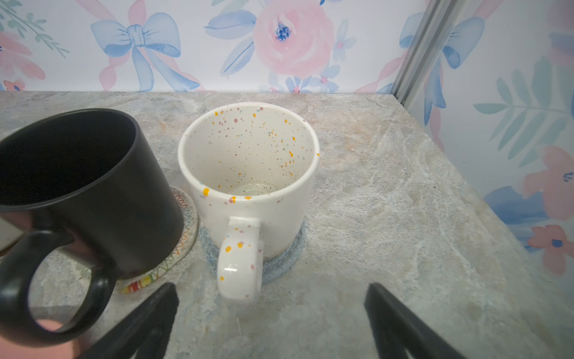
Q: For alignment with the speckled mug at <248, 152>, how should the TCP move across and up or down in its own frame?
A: left 0.025 meters, up 0.026 meters
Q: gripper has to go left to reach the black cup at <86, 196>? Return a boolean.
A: true
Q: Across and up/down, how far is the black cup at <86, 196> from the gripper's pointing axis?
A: left 0.099 meters, up 0.034 meters
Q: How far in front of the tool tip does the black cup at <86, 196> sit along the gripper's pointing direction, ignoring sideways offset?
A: 0.027 meters
